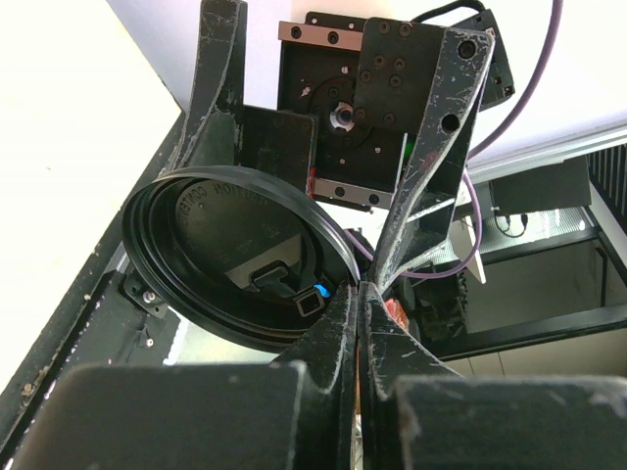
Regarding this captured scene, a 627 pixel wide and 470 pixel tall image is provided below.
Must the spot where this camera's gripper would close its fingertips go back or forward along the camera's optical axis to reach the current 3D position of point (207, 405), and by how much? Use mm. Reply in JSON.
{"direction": "back", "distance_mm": 116}

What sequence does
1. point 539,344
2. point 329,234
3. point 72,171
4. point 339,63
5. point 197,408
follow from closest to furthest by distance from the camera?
point 197,408 → point 329,234 → point 339,63 → point 72,171 → point 539,344

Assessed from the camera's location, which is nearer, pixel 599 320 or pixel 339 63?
pixel 339 63

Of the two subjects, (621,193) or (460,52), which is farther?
(621,193)

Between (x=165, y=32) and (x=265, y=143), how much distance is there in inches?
21.94

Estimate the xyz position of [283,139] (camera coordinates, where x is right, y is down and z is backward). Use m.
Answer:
(-0.016, -0.052, -0.234)

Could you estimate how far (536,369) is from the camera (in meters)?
3.99

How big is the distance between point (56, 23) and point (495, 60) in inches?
20.18

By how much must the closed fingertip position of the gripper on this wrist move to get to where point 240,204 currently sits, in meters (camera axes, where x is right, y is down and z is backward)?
(-0.043, -0.031, -0.017)

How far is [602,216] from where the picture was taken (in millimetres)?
3739

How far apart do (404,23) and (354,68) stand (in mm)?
40

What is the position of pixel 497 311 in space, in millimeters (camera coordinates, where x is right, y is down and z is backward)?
(1937, 810, -4274)

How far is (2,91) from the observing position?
0.44 meters

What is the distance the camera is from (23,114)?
0.45 m

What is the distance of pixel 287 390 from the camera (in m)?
0.03

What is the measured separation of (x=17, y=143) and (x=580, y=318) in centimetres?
444.2

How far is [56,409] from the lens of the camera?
1.33 inches

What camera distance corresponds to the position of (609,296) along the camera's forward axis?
3.72 meters

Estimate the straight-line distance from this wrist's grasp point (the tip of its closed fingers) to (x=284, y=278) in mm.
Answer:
38

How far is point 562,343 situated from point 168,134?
4269mm

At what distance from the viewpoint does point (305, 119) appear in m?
0.23

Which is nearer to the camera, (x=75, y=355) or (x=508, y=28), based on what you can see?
(x=75, y=355)

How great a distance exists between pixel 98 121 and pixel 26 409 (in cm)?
33.0

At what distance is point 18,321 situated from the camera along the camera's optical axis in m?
0.40

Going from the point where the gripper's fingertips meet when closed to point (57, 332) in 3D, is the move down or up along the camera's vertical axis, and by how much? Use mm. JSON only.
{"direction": "down", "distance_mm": 74}

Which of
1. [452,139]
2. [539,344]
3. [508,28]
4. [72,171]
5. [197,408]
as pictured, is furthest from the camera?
[539,344]

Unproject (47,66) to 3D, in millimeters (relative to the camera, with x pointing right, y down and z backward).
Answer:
(-291, -186, -495)
